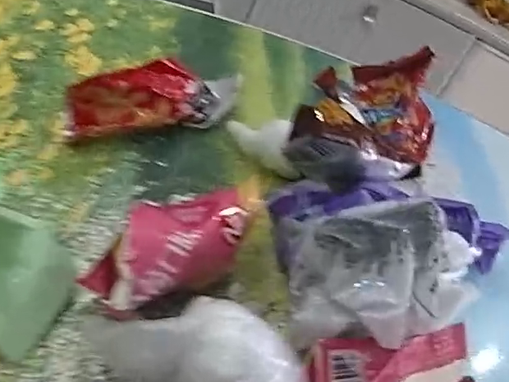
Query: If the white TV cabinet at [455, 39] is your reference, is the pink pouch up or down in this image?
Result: down
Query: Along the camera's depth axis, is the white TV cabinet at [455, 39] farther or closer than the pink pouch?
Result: farther
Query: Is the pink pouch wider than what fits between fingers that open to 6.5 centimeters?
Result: no
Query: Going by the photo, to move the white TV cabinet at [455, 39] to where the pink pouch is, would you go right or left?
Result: left
